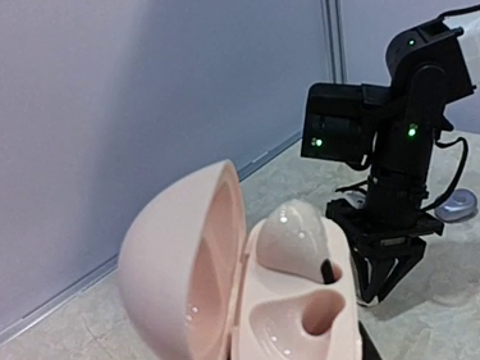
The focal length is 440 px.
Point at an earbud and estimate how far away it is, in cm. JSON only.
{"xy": [291, 246], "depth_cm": 7.8}
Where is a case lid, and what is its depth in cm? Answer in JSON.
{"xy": [181, 255], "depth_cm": 6.0}
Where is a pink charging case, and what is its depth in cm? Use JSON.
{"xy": [291, 320], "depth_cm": 7.0}
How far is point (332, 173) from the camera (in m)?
0.715
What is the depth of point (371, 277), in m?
0.409
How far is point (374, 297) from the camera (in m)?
0.429
